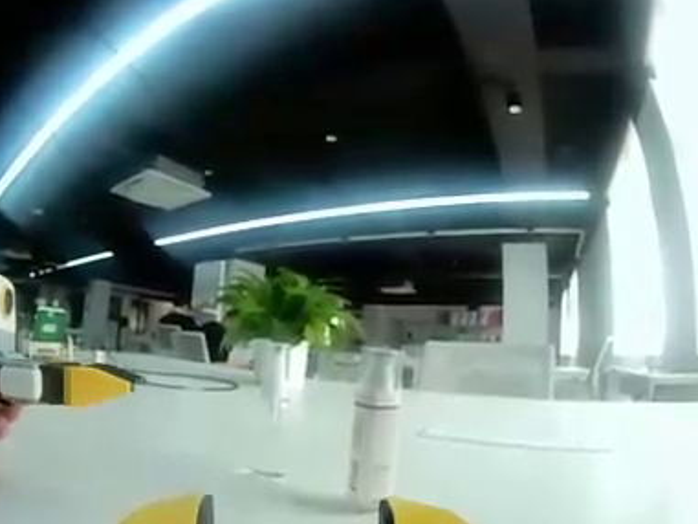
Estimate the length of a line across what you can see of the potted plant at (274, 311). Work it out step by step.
Physical size ≈ 29.0 cm
Opposite edges: (233, 280), (323, 347)
Apparent size = sqrt((323 - 233)^2 + (347 - 280)^2) = 112 px
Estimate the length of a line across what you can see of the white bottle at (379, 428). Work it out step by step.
Physical size ≈ 3.2 cm
Opposite edges: (354, 426), (398, 430)
Apparent size = sqrt((398 - 354)^2 + (430 - 426)^2) = 44 px
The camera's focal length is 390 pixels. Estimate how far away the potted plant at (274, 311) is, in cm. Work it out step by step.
Distance from the camera = focal length * physical size / apparent size = 390 * 29.0 / 112 = 101.0 cm
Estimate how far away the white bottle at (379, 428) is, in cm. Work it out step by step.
Distance from the camera = focal length * physical size / apparent size = 390 * 3.2 / 44 = 28.4 cm
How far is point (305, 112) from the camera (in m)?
2.808
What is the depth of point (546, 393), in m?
1.007
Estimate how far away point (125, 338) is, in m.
5.108
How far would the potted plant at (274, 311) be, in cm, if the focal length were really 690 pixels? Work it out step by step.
Distance from the camera = focal length * physical size / apparent size = 690 * 29.0 / 112 = 178.7 cm
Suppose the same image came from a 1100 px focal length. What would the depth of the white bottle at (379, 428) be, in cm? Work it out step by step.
Distance from the camera = focal length * physical size / apparent size = 1100 * 3.2 / 44 = 80.0 cm
